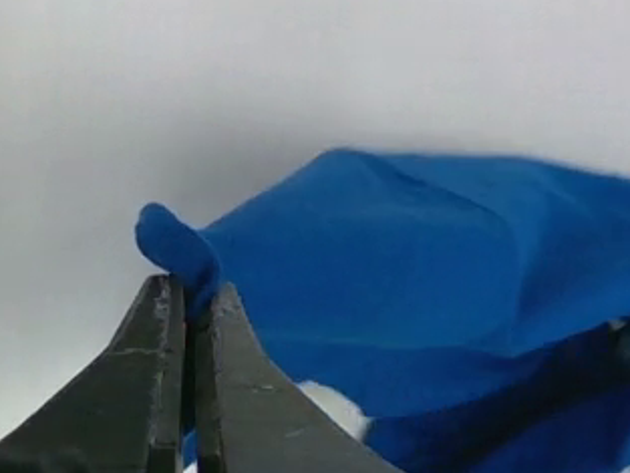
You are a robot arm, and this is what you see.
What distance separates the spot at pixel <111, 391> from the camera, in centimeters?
9.4 cm.
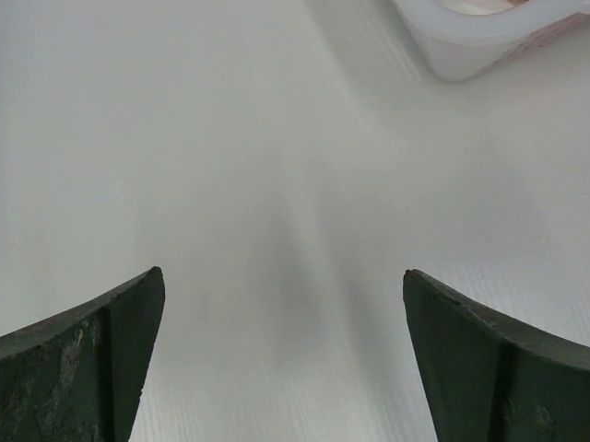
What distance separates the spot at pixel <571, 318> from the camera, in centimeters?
22.9 cm.
